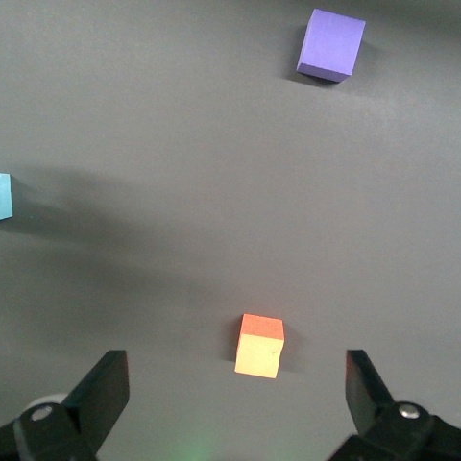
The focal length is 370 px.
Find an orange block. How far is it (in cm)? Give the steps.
Position in the image: (261, 338)
Edge pixels: (255, 374), (265, 317)
Span in the image = √((265 - 255)² + (374 - 317)²) = 58 px
Real span ≈ 8.3 cm
Distance from the camera = focal length × real span / span in the image = 370 × 8.3 / 58 = 52.9 cm
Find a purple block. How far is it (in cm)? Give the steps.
Position in the image: (333, 36)
Edge pixels: (305, 39), (357, 53)
Span in the image = √((357 - 305)² + (53 - 39)²) = 54 px
Real span ≈ 6.3 cm
Distance from the camera = focal length × real span / span in the image = 370 × 6.3 / 54 = 43.2 cm
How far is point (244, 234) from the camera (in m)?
0.54
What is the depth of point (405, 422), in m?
0.10
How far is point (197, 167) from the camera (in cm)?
51.8
